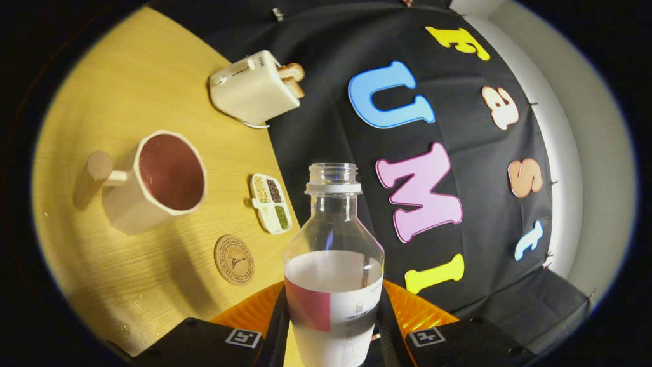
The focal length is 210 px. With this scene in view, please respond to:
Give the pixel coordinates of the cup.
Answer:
(155,181)

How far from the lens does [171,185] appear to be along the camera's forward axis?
148mm

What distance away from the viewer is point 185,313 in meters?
0.14

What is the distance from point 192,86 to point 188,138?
0.519 feet

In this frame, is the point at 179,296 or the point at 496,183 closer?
the point at 179,296

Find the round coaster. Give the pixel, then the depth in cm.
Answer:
(234, 260), 26.1 cm

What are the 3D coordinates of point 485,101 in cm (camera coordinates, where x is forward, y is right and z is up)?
(66.0, 70.4, 44.3)

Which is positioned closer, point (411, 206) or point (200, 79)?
point (200, 79)

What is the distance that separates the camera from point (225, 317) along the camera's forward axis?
0.08 m

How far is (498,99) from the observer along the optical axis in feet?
2.14

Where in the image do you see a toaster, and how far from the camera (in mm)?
(254, 89), 376 mm

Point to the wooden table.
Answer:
(135, 86)

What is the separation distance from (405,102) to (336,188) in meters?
0.75

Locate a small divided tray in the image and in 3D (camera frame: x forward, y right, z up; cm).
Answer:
(271, 202), at (43.7, -11.8, -4.7)

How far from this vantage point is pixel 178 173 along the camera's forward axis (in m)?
0.15

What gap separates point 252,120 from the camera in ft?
1.68

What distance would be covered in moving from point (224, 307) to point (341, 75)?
871 millimetres

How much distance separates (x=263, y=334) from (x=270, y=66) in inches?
18.82

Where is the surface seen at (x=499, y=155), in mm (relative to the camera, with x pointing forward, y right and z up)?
(663, 749, 159)

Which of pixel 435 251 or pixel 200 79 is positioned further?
pixel 435 251

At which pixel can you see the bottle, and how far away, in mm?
[332, 277], 91 mm

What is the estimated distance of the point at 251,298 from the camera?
0.335ft

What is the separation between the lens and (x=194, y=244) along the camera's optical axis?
0.700ft
